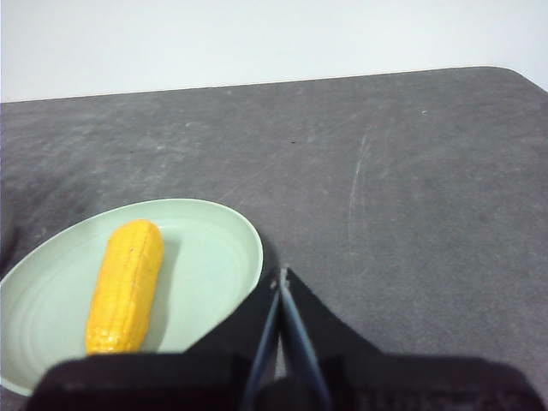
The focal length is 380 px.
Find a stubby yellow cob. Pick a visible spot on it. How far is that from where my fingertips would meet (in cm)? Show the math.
Where the fingertips would meet: pixel (280, 278), depth ≈ 13.4 cm
Stubby yellow cob: pixel (125, 285), depth ≈ 26.0 cm
Forward = object depth − fingertip depth = 26.0 − 13.4 = 12.6 cm
Right of the fingertips ≈ -10.4 cm
Down from the fingertips ≈ 2.9 cm
Straight-line distance = √(forward² + right² + down²) = √(12.6² + (-10.4)² + 2.9²) = 16.6 cm
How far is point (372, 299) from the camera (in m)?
0.279
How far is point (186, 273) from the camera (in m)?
0.315
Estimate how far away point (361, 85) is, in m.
0.697
